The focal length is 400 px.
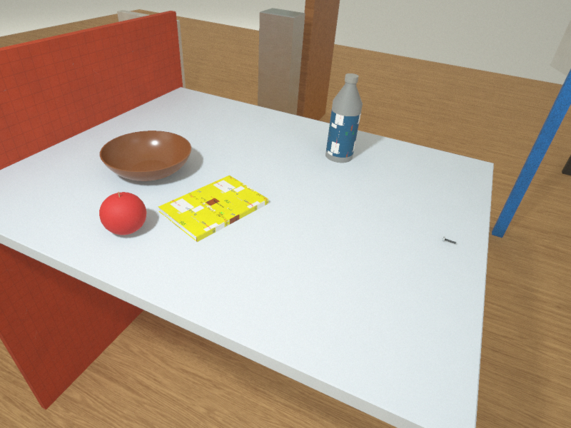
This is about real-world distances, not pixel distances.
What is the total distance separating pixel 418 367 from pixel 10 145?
3.041 ft

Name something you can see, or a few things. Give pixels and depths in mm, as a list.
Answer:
- bottle (344,121): 926 mm
- book (213,207): 787 mm
- bowl (145,155): 943 mm

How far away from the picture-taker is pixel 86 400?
1.251 metres

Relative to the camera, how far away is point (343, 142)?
0.957m

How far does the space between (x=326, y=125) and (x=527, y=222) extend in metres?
1.621

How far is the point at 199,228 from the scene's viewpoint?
731mm

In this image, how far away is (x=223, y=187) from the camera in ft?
2.771

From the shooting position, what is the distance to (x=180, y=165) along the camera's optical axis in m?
0.851

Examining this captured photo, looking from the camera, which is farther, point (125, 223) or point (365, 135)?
point (365, 135)

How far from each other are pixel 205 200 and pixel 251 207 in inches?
3.78

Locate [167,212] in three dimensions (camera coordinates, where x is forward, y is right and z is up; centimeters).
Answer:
(76.3, -22.7, 0.2)

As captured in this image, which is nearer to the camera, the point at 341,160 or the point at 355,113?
the point at 355,113

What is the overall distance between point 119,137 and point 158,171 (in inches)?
7.20

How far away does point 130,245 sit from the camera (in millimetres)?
701

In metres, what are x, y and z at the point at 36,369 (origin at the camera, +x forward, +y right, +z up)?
(1.134, -0.714, -0.446)

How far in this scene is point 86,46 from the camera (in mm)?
970

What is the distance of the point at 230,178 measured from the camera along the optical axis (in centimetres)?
87.6

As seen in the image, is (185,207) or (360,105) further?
(360,105)
